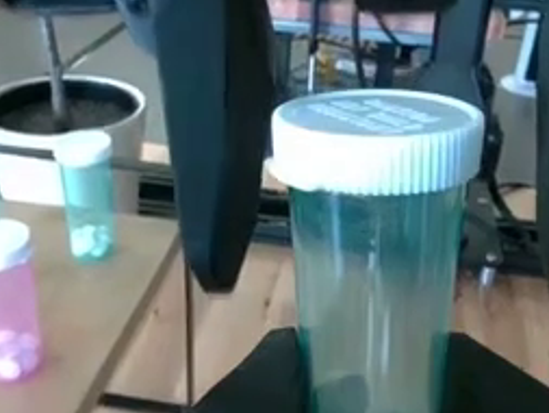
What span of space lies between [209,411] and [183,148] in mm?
46

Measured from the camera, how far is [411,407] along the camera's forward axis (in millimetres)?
97

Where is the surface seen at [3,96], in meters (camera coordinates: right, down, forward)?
(-0.220, -0.089, 0.592)

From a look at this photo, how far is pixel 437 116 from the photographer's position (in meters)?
0.090

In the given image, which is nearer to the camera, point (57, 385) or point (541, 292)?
point (57, 385)

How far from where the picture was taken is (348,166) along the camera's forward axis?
8.4 cm

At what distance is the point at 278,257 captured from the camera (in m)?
0.644

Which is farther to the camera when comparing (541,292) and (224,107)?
(541,292)

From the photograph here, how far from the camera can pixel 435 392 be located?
9.9cm

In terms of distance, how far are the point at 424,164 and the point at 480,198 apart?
581 millimetres

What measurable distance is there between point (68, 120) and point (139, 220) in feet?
0.697

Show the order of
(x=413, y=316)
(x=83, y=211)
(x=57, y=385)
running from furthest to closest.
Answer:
(x=83, y=211)
(x=57, y=385)
(x=413, y=316)

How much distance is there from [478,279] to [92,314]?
39.5 cm

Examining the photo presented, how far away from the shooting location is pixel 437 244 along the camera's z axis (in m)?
0.091

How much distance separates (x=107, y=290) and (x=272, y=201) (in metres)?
0.363

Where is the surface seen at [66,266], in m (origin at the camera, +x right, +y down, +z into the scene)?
(-0.104, 0.030, 0.359)

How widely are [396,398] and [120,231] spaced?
1.023 ft

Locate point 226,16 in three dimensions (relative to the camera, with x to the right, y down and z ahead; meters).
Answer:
(-0.007, -0.028, 0.107)

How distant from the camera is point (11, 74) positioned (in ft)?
11.561

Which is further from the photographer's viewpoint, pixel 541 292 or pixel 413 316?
pixel 541 292

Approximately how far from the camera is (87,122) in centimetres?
58.0

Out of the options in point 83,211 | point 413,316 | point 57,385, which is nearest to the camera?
point 413,316

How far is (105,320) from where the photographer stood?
324mm
